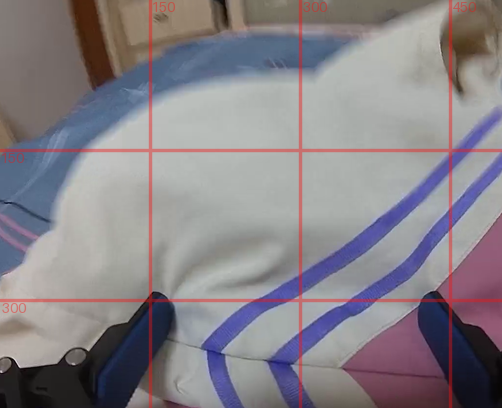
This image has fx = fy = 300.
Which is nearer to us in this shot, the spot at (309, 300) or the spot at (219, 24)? the spot at (309, 300)
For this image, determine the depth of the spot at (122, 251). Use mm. roughly 117 millimetres
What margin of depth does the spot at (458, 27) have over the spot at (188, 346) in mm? roughly 176 millimetres
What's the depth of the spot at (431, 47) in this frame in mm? roughly 201 millimetres
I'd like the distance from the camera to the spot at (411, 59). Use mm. roughly 208 millimetres
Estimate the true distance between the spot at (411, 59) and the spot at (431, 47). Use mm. roughly 25 millimetres
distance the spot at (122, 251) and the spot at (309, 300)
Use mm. roughly 77 millimetres
